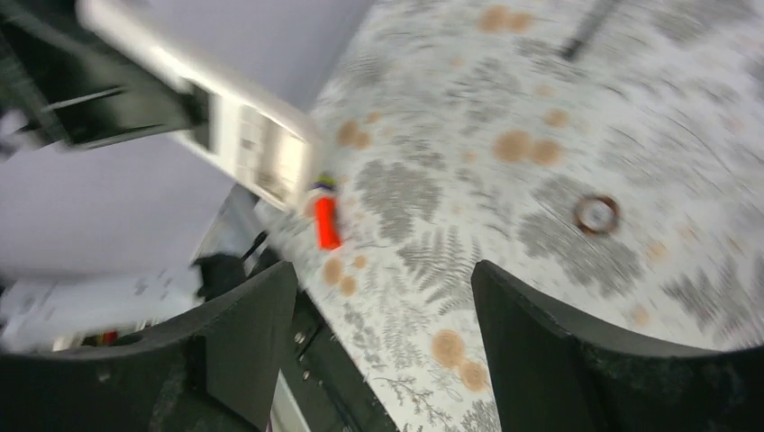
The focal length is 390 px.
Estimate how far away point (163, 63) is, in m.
0.178
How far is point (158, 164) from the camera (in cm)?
70.4
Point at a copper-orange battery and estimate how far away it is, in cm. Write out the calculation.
Pixel: (330, 242)
Edges: (322, 197), (330, 248)
Apparent size = sqrt((330 - 322)^2 + (248 - 197)^2) = 52 px
True size ≈ 8.0 cm
Depth = focal length * true size / apparent size = 390 * 8.0 / 52 = 60.0 cm
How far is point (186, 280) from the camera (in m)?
0.499
